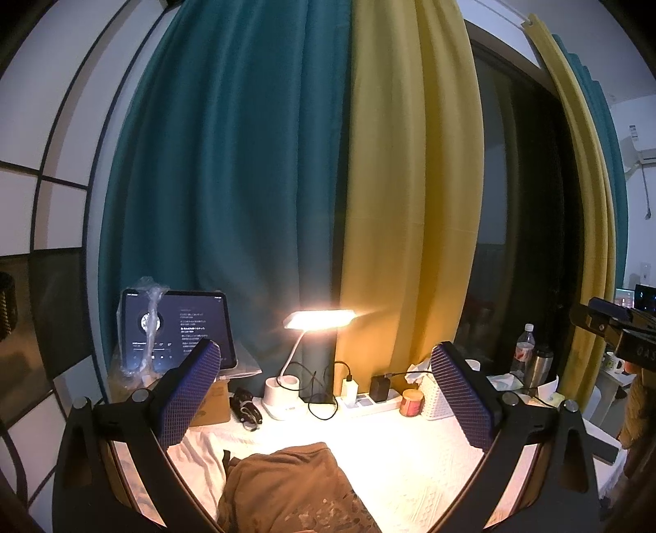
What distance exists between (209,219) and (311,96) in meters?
0.345

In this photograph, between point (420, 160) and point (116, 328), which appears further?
point (420, 160)

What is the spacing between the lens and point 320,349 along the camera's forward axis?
604mm

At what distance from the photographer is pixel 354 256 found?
558mm

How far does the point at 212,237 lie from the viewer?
505 millimetres

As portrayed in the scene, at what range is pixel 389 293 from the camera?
56.6 cm

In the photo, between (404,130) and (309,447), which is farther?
(404,130)

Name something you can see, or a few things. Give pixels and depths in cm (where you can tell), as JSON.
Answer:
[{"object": "desk lamp", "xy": [320, 320], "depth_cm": 45.4}, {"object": "crumpled brown garment", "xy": [287, 488]}]

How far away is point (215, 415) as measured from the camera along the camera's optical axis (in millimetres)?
445

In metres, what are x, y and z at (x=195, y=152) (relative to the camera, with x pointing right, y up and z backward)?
(-0.292, 0.266, -0.465)

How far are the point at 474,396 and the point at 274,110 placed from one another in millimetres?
551

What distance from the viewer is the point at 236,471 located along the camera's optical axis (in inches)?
11.87

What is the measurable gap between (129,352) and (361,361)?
21.00 inches

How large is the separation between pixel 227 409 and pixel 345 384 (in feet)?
0.975

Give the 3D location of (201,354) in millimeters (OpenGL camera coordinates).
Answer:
(-50, -34, -89)

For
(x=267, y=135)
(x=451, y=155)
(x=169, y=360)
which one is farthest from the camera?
(x=451, y=155)

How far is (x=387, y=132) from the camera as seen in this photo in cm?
49.4

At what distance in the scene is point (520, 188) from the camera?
34.64 inches
